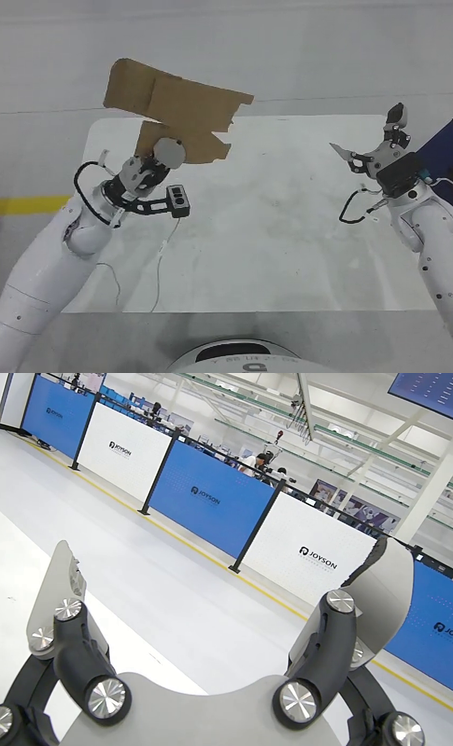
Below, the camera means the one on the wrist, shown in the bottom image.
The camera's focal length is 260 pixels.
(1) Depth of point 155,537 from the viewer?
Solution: 105.7 inches
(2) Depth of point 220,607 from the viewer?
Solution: 83.8 inches
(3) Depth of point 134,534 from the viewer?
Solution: 98.9 inches
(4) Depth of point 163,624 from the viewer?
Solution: 64.5 inches
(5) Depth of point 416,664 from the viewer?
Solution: 101.2 inches
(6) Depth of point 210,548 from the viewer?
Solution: 124.1 inches
